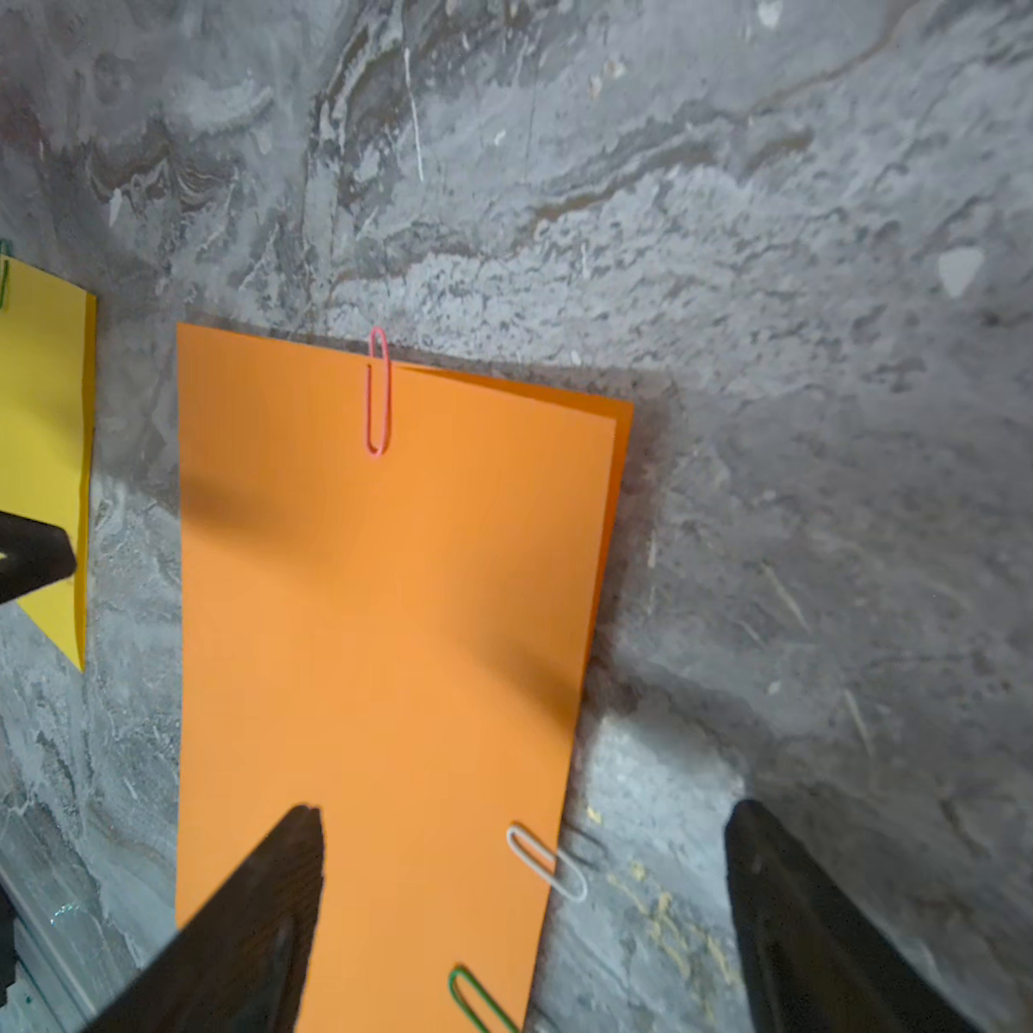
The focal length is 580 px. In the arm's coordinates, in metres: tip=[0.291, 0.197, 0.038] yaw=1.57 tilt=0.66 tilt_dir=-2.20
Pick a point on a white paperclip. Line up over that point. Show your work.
White paperclip: pixel (545, 862)
Going straight down, the gripper lands at: (602, 765)
Error right in the picture ≈ -0.014 m
Error up in the picture ≈ -0.024 m
Picture right, in the arm's axes = (cos(yaw), sin(yaw)) = (cos(1.57), sin(1.57)) = (0.001, 1.000)
Picture up, in the arm's axes = (-sin(yaw), cos(yaw)) = (-1.000, 0.001)
Move = error right · picture right + error up · picture up = -0.014 · (0.001, 1.000) + (-0.024) · (-1.000, 0.001) = (0.024, -0.014) m
Target = tip + move = (0.291, 0.197) + (0.024, -0.014) = (0.315, 0.183) m
Distance to move = √(0.024² + (-0.014)²) = 0.028 m
Already lined up (within 0.02 m)? 0.028 ≥ 0.02, so no
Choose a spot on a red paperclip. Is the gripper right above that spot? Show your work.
Red paperclip: pixel (378, 392)
Going straight down, the gripper lands at: (602, 765)
Error right in the picture ≈ -0.058 m
Error up in the picture ≈ 0.073 m
Picture right, in the arm's axes = (cos(yaw), sin(yaw)) = (cos(1.57), sin(1.57)) = (0.001, 1.000)
Picture up, in the arm's axes = (-sin(yaw), cos(yaw)) = (-1.000, 0.001)
Move = error right · picture right + error up · picture up = -0.058 · (0.001, 1.000) + 0.073 · (-1.000, 0.001) = (-0.073, -0.058) m
Target = tip + move = (0.291, 0.197) + (-0.073, -0.058) = (0.218, 0.139) m
Distance to move = √((-0.073)² + (-0.058)²) = 0.093 m
Lined up (within 0.02 m)? 0.093 ≥ 0.02, so no
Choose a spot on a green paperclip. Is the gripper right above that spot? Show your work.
Green paperclip: pixel (1, 273)
Going straight down, the gripper lands at: (602, 765)
Error right in the picture ≈ -0.286 m
Error up in the picture ≈ 0.131 m
Picture right, in the arm's axes = (cos(yaw), sin(yaw)) = (cos(1.57), sin(1.57)) = (0.001, 1.000)
Picture up, in the arm's axes = (-sin(yaw), cos(yaw)) = (-1.000, 0.001)
Move = error right · picture right + error up · picture up = -0.286 · (0.001, 1.000) + 0.131 · (-1.000, 0.001) = (-0.131, -0.286) m
Target = tip + move = (0.291, 0.197) + (-0.131, -0.286) = (0.160, -0.089) m
Distance to move = √((-0.131)² + (-0.286)²) = 0.315 m
Lined up (within 0.02 m)? 0.315 ≥ 0.02, so no
